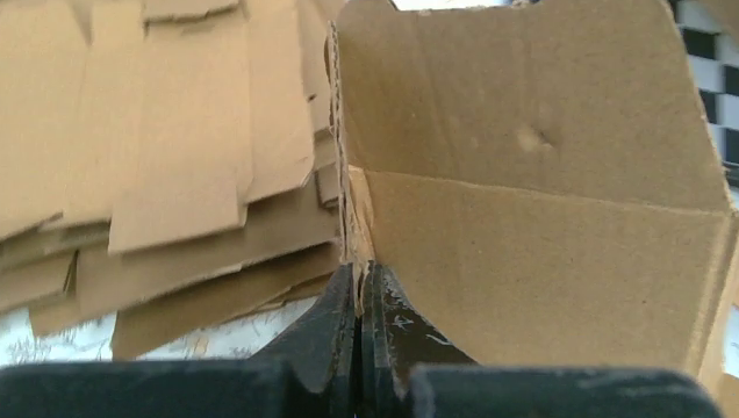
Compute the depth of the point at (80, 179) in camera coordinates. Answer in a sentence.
It's 36.3 centimeters away.
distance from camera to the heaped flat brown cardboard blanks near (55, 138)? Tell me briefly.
38.8 centimeters, roughly.
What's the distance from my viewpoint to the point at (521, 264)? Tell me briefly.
Somewhere near 15.2 centimeters.
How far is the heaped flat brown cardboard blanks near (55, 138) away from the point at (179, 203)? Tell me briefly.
approx 14.7 centimeters
